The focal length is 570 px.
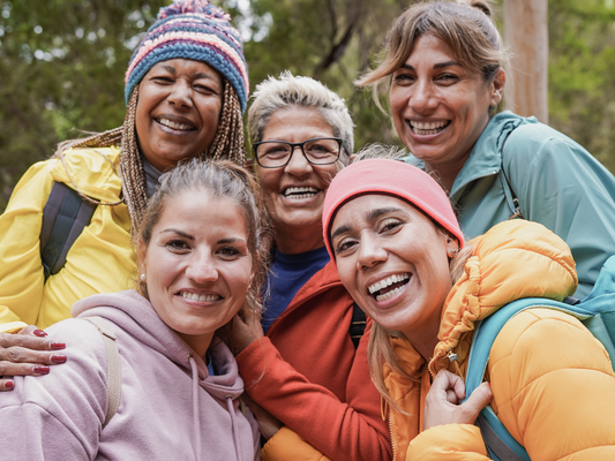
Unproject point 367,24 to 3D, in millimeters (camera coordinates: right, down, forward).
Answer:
(1133, -3890, 10696)

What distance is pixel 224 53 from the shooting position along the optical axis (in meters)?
3.21

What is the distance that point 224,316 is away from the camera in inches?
93.9

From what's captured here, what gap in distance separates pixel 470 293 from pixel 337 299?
1.07 meters

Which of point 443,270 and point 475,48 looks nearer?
point 443,270

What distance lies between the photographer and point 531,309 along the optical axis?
1.94 m

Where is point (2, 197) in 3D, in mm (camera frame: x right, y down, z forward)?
(-4854, -524, 9018)

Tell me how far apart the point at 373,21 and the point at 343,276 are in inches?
351

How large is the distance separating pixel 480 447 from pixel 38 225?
221 centimetres

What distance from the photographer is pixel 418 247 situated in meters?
2.36

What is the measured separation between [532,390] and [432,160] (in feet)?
5.87

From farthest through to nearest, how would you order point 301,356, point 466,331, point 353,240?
1. point 301,356
2. point 353,240
3. point 466,331

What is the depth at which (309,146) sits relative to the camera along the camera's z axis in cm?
326

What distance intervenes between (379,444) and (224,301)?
3.17 ft

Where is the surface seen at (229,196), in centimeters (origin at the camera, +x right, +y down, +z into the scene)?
(-34, -15, 248)

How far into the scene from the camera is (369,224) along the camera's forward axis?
96.1 inches

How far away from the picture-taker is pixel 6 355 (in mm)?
2096

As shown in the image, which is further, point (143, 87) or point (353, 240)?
point (143, 87)

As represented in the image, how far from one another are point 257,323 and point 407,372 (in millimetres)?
787

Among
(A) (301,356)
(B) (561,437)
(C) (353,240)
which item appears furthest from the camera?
(A) (301,356)

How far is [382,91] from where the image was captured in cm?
567

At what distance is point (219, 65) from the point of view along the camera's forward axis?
319 cm
